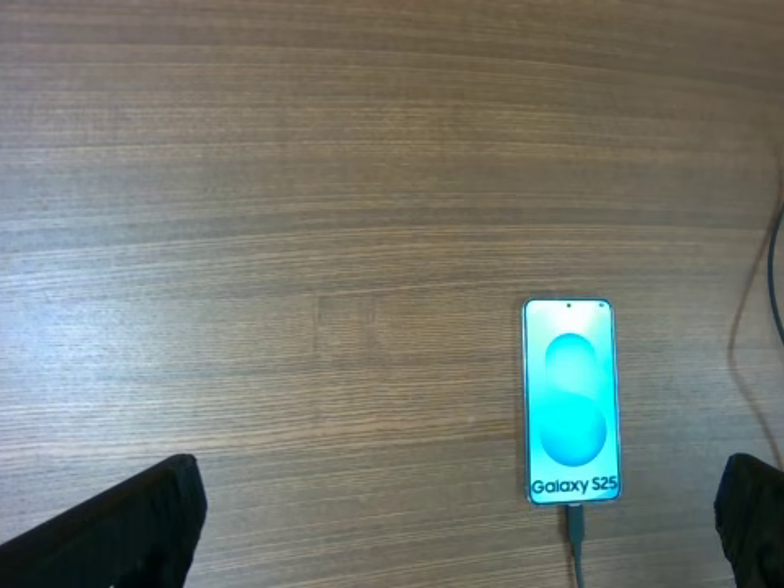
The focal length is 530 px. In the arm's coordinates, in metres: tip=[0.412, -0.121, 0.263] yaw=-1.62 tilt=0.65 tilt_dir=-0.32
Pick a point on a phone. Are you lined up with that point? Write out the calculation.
Phone: at (567, 325)
Where the gripper would land if it went straight down: (381, 411)
Offset right in the image ≈ 0.132 m
Offset up in the image ≈ 0.063 m
Image right, in the arm's axes = (cos(yaw), sin(yaw)) = (cos(-1.62), sin(-1.62)) = (-0.049, -0.999)
Image up, in the arm's axes = (-sin(yaw), cos(yaw)) = (0.999, -0.049)
Move = offset right · image right + offset up · image up = 0.132 · (-0.049, -0.999) + 0.063 · (0.999, -0.049) = (0.056, -0.135) m
Target = tip + move = (0.412, -0.121) + (0.056, -0.135) = (0.468, -0.256) m
Length of the move = √(0.056² + (-0.135)²) = 0.146 m
Lined up (within 0.02 m)? 0.146 ≥ 0.02, so no
